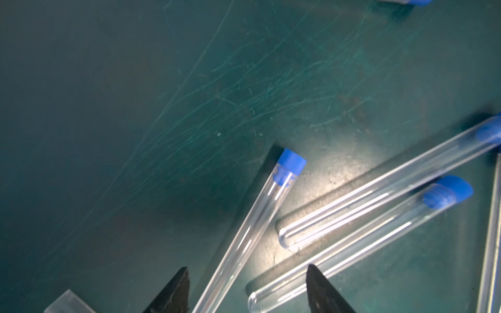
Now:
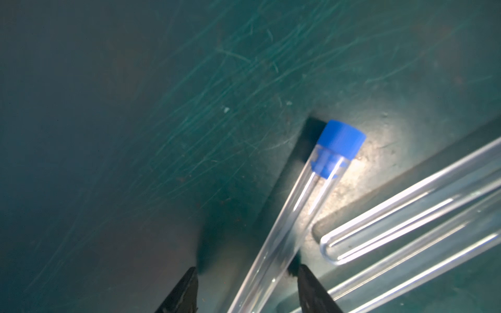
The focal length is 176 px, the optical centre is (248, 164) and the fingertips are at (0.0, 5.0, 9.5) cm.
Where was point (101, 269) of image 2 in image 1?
[108, 246]
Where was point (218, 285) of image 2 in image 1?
[200, 264]
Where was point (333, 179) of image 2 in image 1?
[286, 187]
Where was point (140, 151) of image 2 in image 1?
[155, 156]
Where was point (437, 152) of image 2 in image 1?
[358, 175]
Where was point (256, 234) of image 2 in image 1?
[233, 225]
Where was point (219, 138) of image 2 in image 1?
[212, 152]
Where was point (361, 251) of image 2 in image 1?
[308, 239]
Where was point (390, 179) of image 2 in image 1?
[328, 191]
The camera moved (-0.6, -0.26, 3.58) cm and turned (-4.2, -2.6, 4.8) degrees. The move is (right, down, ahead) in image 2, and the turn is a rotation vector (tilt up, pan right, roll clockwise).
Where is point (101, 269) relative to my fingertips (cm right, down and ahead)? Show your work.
Same point in image 1: (108, 246)
Lens distortion: small
Without the rotation = (108, 246) rotated by (4.2, 2.6, -4.8) degrees = (131, 239)
Shift in x = 131 − 101 = 30 px
Pixels from centre = 131 − 248 = -117 px
Depth = (focal length × move right − pixels from centre × move ahead) / shift = (176 × (-0.6) − (-117) × 3.58) / 30 = (-105.6 − (-418.86)) / 30 = 313.26 / 30 = 10.4 cm
Right of the camera ≈ -8.7 cm
Down from the camera ≈ 5.8 cm
From the fingertips = (right, down, depth) − fingertips = (-8.7, 5.8, 10.4) − (0.0, 5.0, 9.5) = (-8.7, 0.8, 0.9) cm
Between the fingers? no
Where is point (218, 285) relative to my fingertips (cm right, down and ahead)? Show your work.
Same point in image 1: (200, 264)
Lens distortion: small
Without the rotation = (200, 264) rotated by (4.2, 2.6, -4.8) degrees = (218, 250)
Shift in y = 250 − 285 = -35 px
Pixels from centre = 250 − 164 = 86 px
Depth = (focal length × move down − pixels from centre × move ahead) / shift = (176 × (-0.26) − 86 × 3.58) / (-35) = (-45.76 − 307.88) / (-35) = -353.64 / (-35) = 10.1 cm
Right of the camera ≈ -1.7 cm
Down from the camera ≈ 6.5 cm
From the fingertips = (right, down, depth) − fingertips = (-1.7, 6.5, 10.1) − (0.0, 5.0, 9.5) = (-1.7, 1.5, 0.6) cm
Between the fingers? maybe
